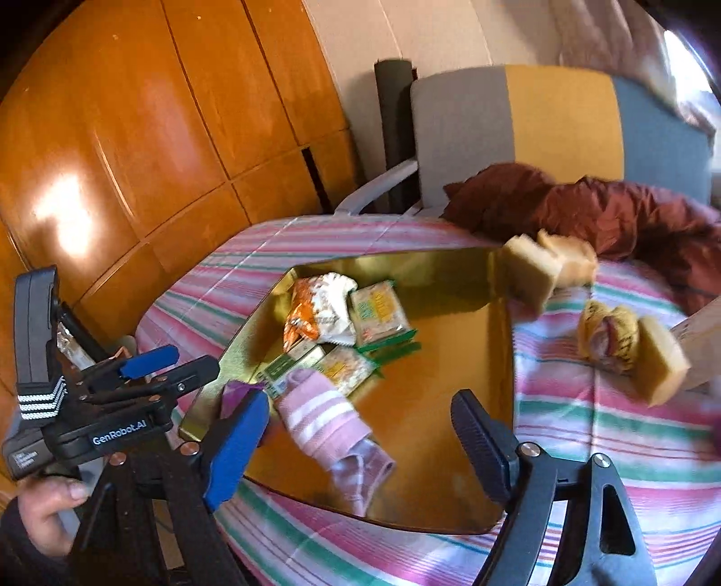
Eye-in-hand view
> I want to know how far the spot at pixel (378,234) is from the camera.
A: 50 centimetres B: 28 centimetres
A
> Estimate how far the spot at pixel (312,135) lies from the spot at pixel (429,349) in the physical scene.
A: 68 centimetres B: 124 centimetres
B
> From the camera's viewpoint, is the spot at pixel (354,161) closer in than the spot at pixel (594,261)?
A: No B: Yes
A
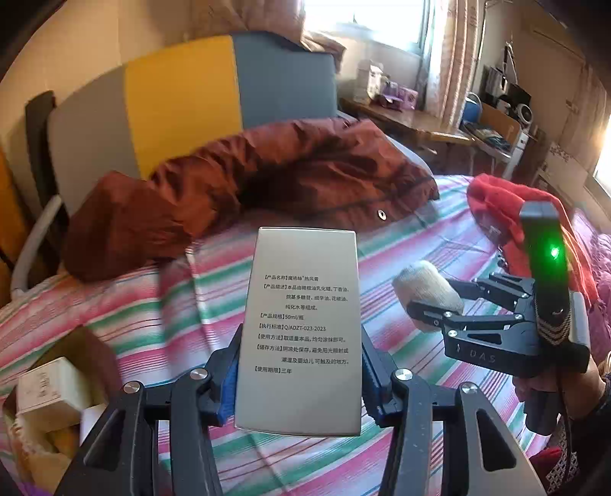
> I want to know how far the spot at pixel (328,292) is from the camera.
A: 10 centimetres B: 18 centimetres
A
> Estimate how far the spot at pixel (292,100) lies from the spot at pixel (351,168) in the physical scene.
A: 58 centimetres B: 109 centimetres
A
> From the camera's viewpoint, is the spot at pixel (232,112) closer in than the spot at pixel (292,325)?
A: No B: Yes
A
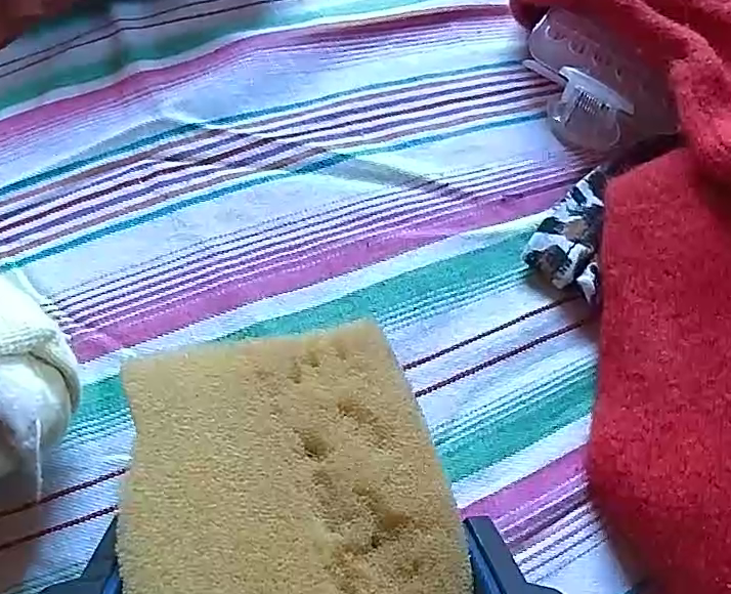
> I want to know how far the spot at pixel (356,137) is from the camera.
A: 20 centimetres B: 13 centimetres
A
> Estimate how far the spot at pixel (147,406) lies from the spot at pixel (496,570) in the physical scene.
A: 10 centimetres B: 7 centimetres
B
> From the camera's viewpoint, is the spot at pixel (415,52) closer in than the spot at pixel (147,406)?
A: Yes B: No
B
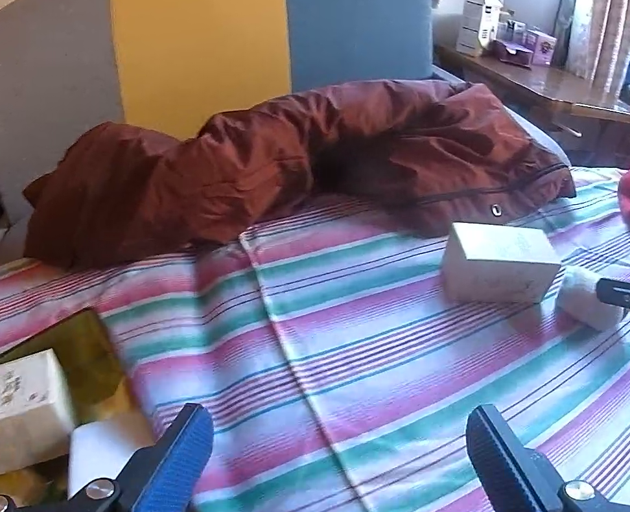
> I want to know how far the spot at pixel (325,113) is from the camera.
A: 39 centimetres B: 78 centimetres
A
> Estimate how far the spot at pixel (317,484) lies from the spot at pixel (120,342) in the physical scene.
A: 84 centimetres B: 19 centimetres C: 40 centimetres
B
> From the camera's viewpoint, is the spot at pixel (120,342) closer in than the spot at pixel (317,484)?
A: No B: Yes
A
